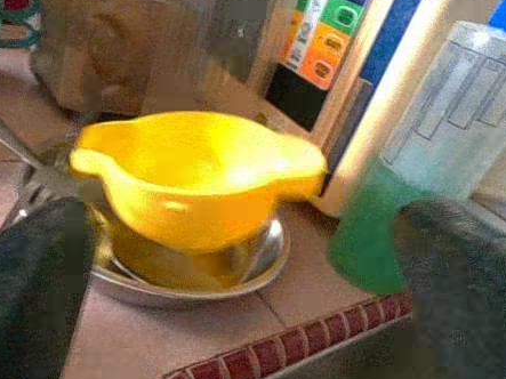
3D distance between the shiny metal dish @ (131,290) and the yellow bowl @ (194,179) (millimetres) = 90
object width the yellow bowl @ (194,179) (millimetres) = 115
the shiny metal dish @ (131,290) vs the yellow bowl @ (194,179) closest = shiny metal dish
